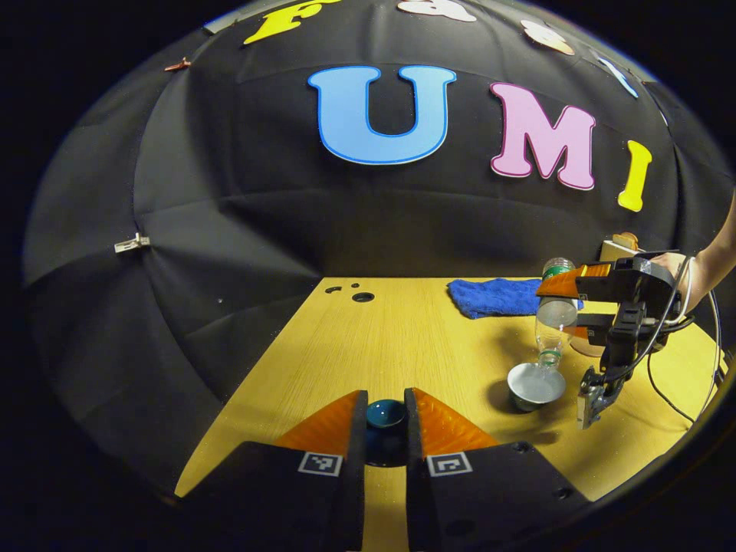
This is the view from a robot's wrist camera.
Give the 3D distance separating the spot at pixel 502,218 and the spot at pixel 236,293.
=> 74.5 cm
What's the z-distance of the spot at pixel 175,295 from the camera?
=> 48.0 cm
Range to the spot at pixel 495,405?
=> 24.7 cm
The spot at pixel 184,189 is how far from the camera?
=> 45.8 cm
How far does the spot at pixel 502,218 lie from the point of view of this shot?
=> 54.3 cm
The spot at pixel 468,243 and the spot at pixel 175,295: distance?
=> 77.5 cm
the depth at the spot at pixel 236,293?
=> 61.4 cm
